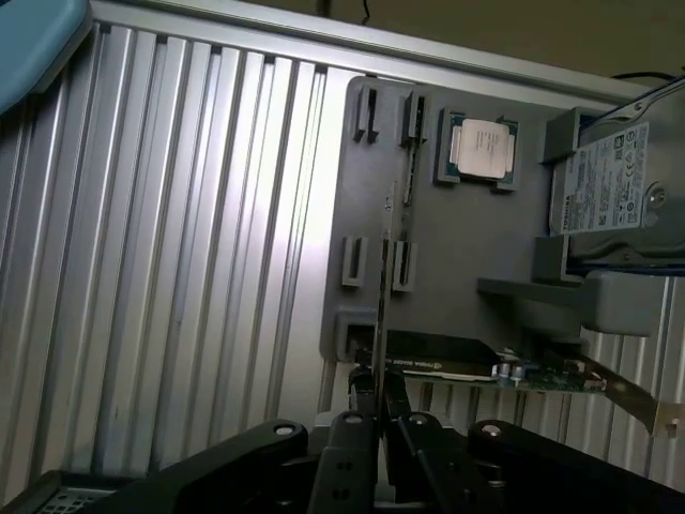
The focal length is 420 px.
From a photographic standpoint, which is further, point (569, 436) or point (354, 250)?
point (569, 436)

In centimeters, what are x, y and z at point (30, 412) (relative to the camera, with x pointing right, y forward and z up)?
(-22.0, 29.5, -10.7)

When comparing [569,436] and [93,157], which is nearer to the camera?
[93,157]

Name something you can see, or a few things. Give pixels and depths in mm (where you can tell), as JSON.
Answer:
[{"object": "ram", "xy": [384, 277]}, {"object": "tray", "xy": [450, 269], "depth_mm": 323}, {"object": "silver-lidded processor", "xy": [483, 144], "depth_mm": 313}, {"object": "hard drive", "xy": [612, 179], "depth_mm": 260}]

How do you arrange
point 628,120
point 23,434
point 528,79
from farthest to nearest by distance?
point 528,79
point 23,434
point 628,120

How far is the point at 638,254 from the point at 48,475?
1.304ft

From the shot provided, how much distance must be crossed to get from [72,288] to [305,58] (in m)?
0.241

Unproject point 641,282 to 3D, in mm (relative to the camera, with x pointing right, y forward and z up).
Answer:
(139, 193, -9)

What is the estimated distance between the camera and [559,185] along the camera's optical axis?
31.6 centimetres

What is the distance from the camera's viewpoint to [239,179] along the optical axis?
0.314m

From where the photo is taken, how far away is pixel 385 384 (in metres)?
0.140

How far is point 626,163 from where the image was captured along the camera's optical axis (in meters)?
0.250

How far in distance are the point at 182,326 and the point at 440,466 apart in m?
0.263

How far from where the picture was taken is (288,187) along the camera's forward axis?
31.8cm

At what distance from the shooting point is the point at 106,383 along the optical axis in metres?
0.302

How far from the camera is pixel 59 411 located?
0.976ft

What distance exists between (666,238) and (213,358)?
29.3 centimetres

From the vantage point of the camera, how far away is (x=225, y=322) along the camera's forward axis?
0.312 metres
